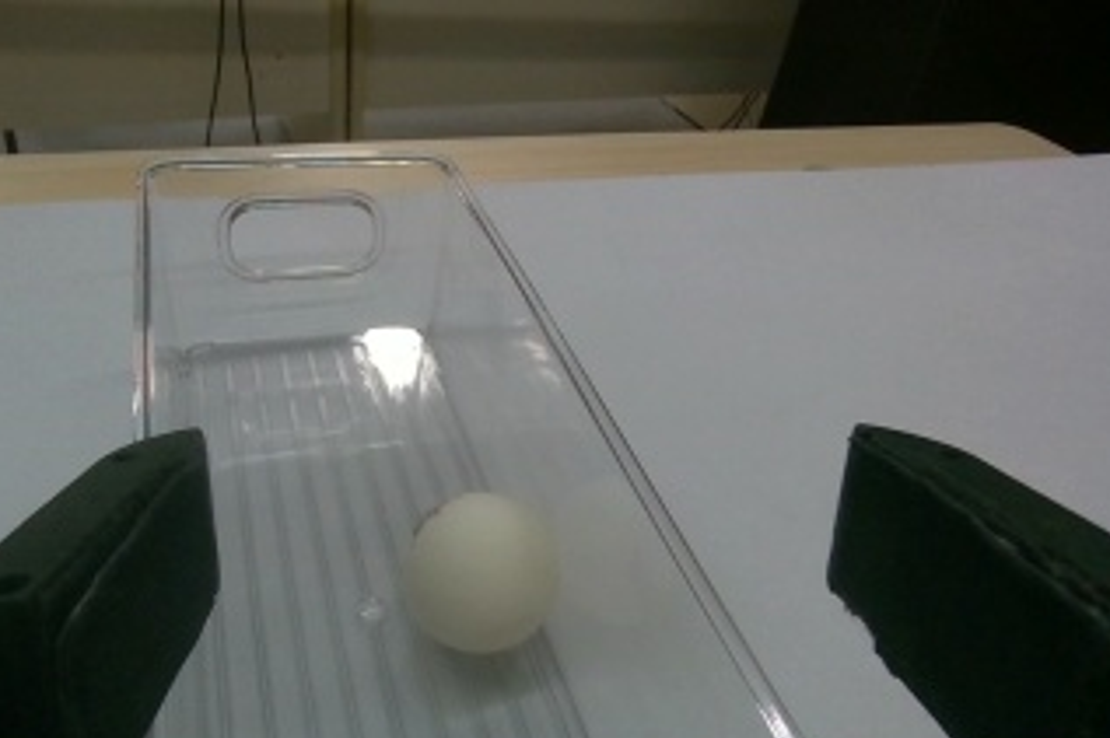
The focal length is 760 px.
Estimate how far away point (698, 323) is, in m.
0.331
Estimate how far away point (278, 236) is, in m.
0.275
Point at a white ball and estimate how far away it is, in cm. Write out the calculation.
Location: (481, 564)
Edge pixels: (479, 494), (479, 652)
Size in pixels = 652 − 494 = 158 px
Actual size ≈ 4.0 cm
Depth = focal length × actual size ÷ size in pixels = 760 × 4.0 ÷ 158 = 19.2 cm
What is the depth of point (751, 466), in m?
0.271
